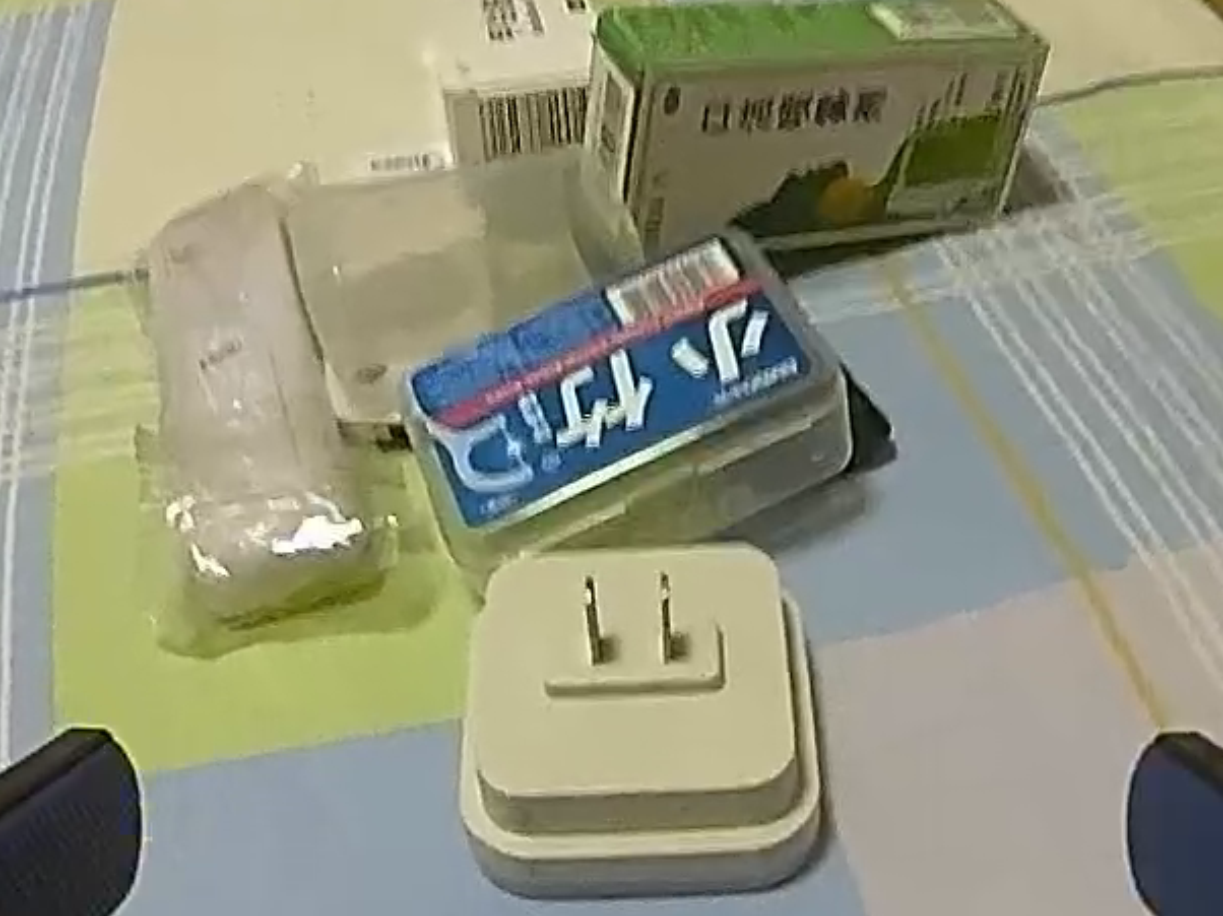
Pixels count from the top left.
Input: A scanner reads this picture one horizontal line at a time, beginning with the top line. Which of the plastic-wrapped roll or the white plug adapter does it reach first?
Output: the plastic-wrapped roll
Input: Which side edge of the image is the plastic-wrapped roll not close to, right or left?
Output: right
Input: If this photo were rotated 90 degrees clockwise, would the plastic-wrapped roll end up above or below the white plug adapter?
Output: above
